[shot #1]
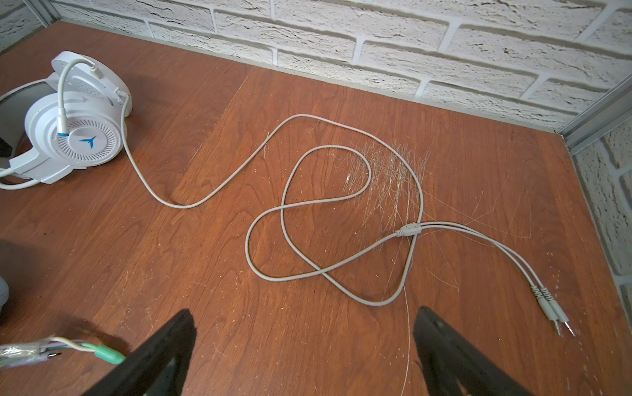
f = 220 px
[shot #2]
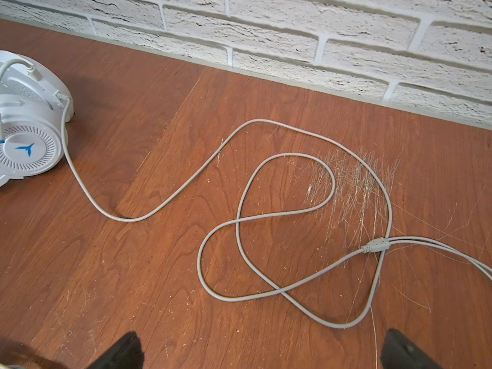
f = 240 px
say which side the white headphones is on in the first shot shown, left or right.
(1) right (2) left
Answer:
2
